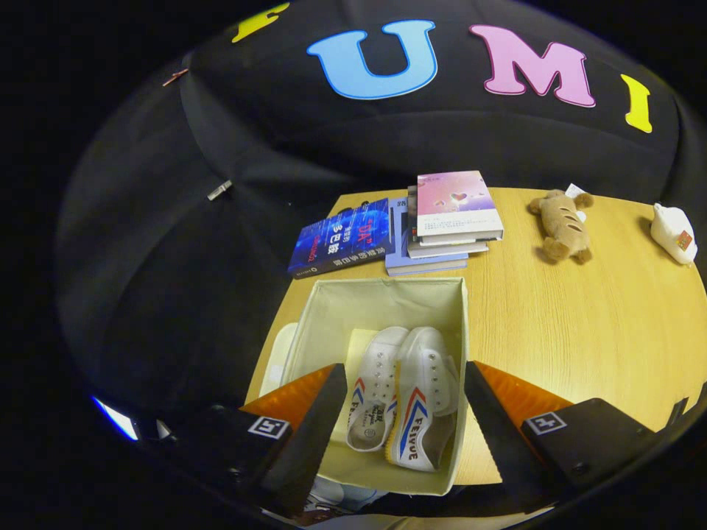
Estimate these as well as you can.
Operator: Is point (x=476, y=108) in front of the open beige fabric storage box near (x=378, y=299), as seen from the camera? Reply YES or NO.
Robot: NO
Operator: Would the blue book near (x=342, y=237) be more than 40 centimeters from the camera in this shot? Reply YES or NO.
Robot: YES
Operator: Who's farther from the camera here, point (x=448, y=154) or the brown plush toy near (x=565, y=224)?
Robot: Point (x=448, y=154), it's more distant.
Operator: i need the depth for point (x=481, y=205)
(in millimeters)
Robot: 413 millimeters from the camera.
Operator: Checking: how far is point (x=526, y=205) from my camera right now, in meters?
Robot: 0.490 meters from the camera.
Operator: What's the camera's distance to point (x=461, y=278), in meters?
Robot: I'd estimate 0.238 meters.
